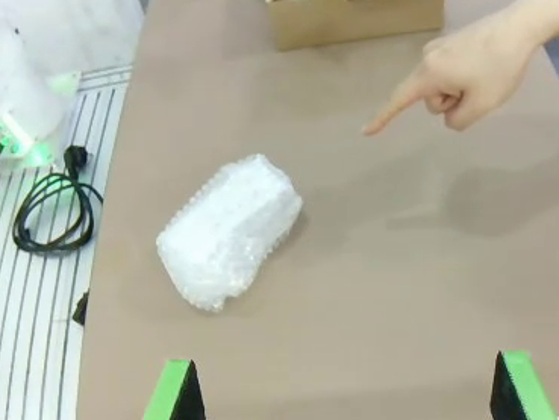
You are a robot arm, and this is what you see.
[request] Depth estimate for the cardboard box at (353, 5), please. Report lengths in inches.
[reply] About 28 inches from the camera.
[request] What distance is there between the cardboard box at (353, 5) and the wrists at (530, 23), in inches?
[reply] Around 13 inches, point to point.
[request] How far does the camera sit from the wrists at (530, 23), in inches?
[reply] Depth: 16 inches.
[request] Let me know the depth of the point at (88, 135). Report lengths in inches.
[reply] Estimated at 37 inches.
